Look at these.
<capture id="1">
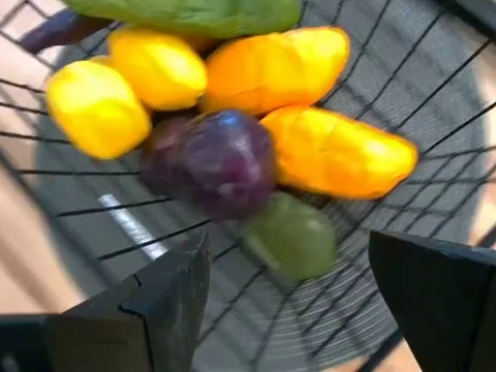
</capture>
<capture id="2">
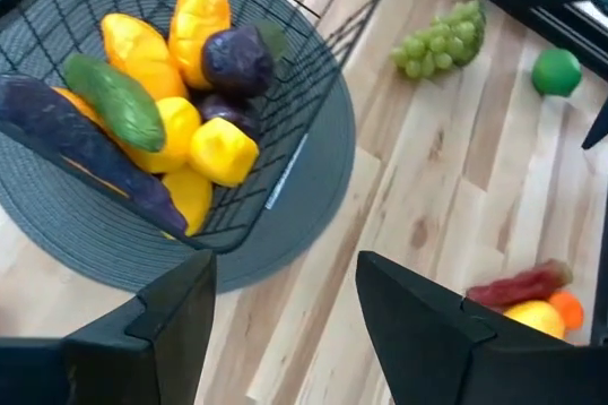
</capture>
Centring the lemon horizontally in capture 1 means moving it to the right.
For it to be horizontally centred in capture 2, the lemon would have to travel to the left.
